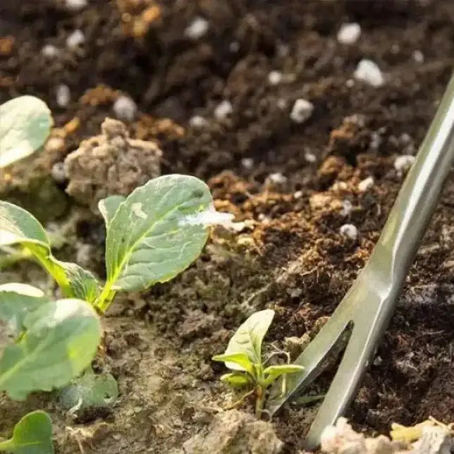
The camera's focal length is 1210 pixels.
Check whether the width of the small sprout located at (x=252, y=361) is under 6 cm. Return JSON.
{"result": true}
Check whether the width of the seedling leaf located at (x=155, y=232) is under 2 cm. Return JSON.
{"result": false}
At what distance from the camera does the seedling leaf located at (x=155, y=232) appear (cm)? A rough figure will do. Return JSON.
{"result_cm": 42}
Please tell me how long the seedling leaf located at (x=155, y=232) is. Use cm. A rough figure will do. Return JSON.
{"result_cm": 5}
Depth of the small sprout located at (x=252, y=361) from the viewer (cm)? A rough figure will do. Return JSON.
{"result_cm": 41}
